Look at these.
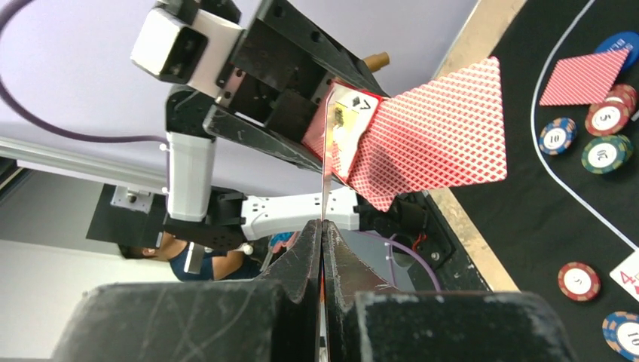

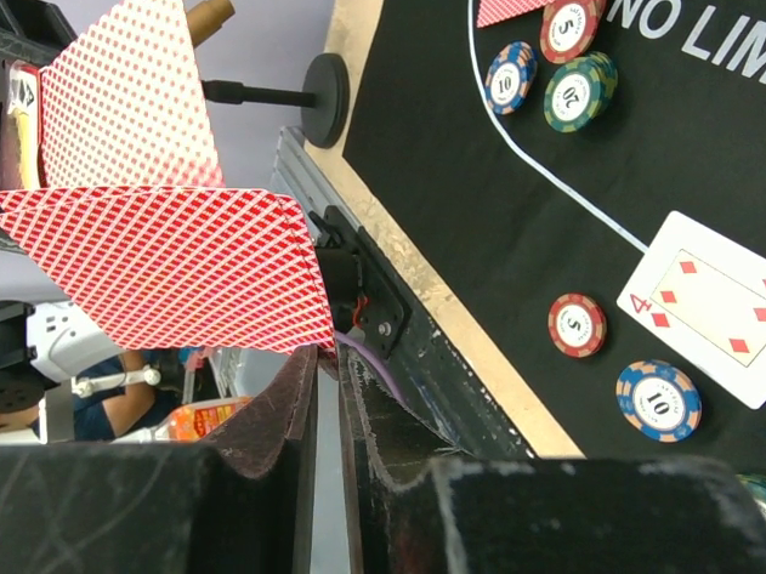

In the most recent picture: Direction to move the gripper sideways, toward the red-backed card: left.
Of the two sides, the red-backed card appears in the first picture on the right.
